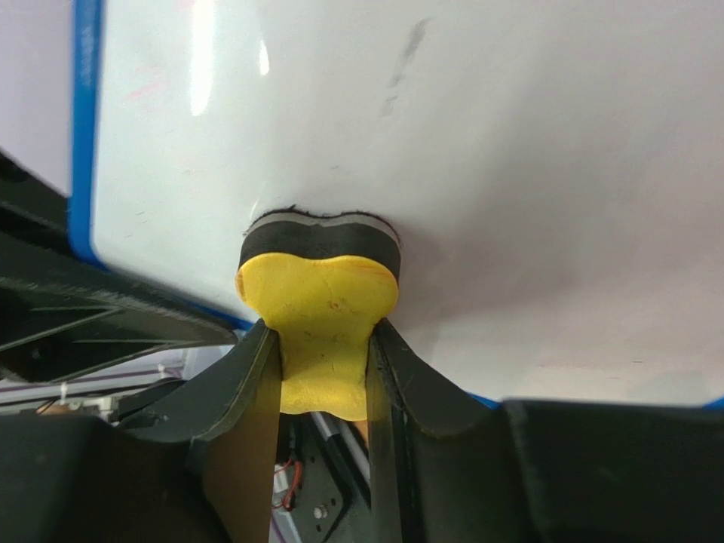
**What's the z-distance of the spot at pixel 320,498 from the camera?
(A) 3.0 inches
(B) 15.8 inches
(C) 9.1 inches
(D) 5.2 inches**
(B) 15.8 inches

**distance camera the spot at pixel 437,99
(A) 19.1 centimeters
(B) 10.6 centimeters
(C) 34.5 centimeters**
(B) 10.6 centimeters

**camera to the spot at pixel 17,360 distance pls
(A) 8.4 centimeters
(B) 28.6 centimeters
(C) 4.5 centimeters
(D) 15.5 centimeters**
(D) 15.5 centimeters

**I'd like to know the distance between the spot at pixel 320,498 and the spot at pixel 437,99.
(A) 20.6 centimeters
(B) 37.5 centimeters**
(B) 37.5 centimeters

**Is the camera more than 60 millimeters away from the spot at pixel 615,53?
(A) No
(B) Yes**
(B) Yes

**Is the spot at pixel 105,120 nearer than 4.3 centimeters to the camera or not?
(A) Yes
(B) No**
(B) No

